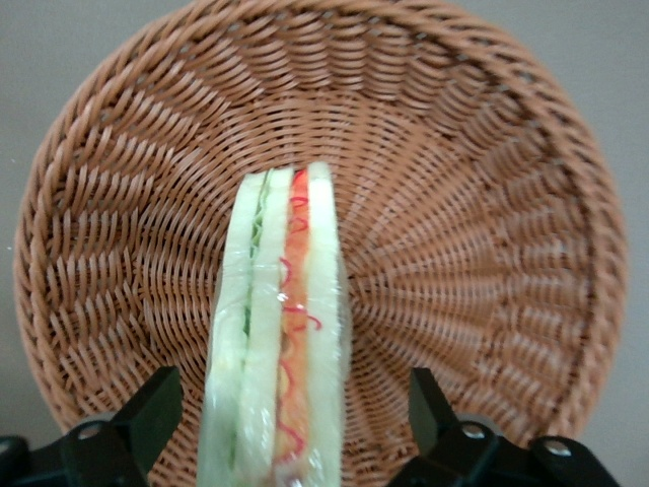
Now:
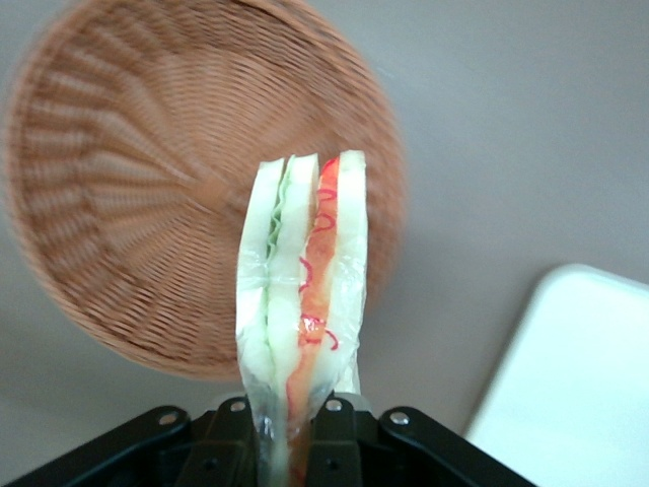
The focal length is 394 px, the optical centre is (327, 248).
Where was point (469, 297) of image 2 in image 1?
[615, 470]
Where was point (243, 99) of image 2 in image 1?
[385, 171]
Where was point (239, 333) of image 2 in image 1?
moved
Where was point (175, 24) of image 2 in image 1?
[325, 56]
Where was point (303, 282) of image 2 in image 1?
moved
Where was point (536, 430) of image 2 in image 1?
out of view
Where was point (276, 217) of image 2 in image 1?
moved
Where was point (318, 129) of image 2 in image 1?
[477, 228]
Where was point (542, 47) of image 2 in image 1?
out of view
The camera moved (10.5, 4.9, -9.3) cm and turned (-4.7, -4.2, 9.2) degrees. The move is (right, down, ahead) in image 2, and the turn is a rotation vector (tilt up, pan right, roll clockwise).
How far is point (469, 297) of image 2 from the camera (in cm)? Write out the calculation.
Same point in image 1: (615, 470)
Lens distortion: small
Without the rotation = (615, 470) rotated by (4.7, 4.2, -9.2) degrees = (680, 390)
Shift in x = 680 - 469 = 211 px
Pixels from centre = 680 - 327 = 353 px
Depth = (focal length * move right - pixels from centre * move ahead) / shift = (394 * 10.5 - 353 * (-9.3)) / 211 = (4137 - (-3282.9)) / 211 = 7419.9 / 211 = 35.2 cm
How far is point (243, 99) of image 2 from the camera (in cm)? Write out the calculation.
Same point in image 1: (385, 171)
Lens distortion: small
Without the rotation = (385, 171) rotated by (4.7, 4.2, -9.2) degrees = (400, 125)
Shift in x = 400 - 243 = 157 px
Pixels from centre = 400 - 327 = 73 px
Depth = (focal length * move right - pixels from centre * move ahead) / shift = (394 * 10.5 - 73 * (-9.3)) / 157 = (4137 - (-678.9)) / 157 = 4815.9 / 157 = 30.7 cm
